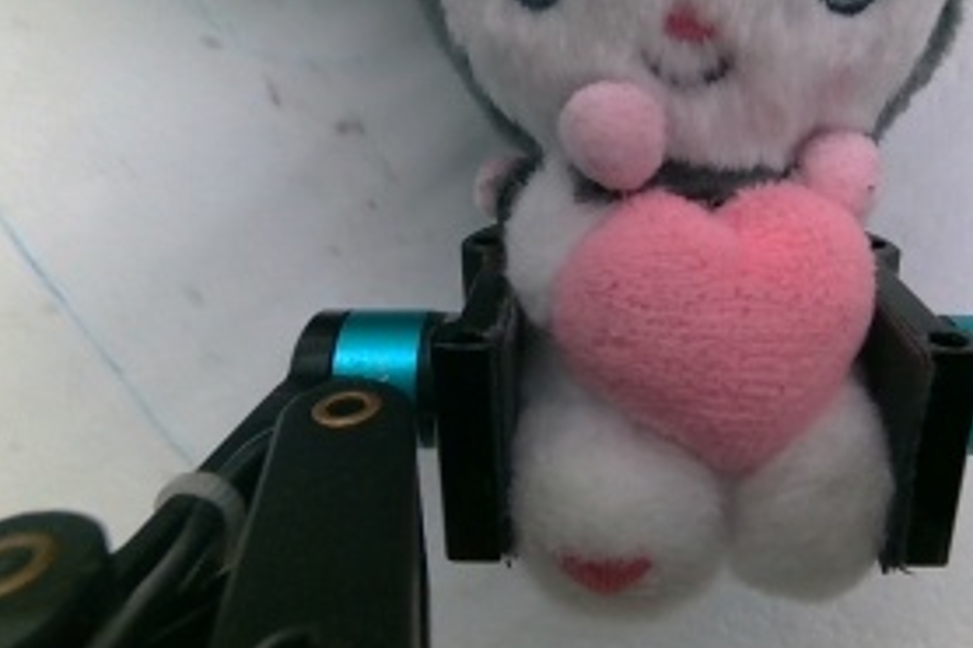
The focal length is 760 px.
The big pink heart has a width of 0.022 metres.
